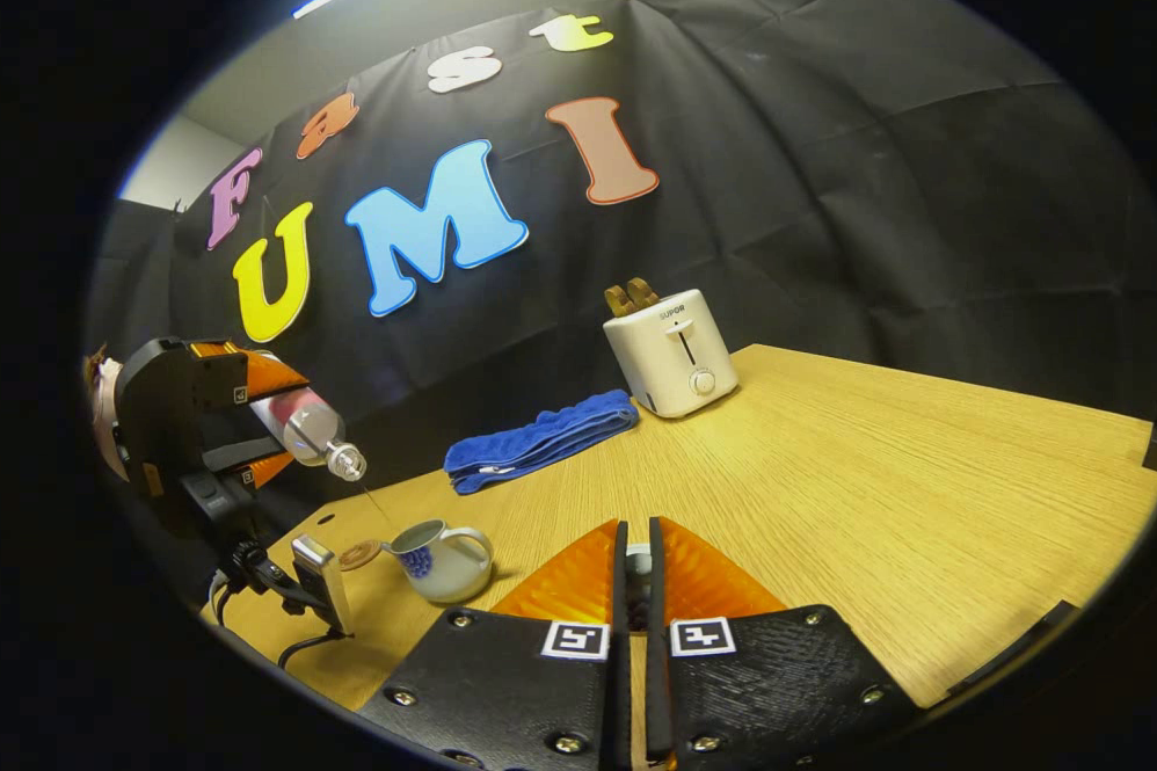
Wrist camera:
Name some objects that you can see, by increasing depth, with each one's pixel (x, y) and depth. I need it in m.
- white ceramic mug: [435, 561], 0.212 m
- white toaster: [674, 358], 0.471 m
- blue towel: [471, 464], 0.524 m
- colorful letter decoration: [461, 195], 0.625 m
- colorful letter decoration: [617, 176], 0.687 m

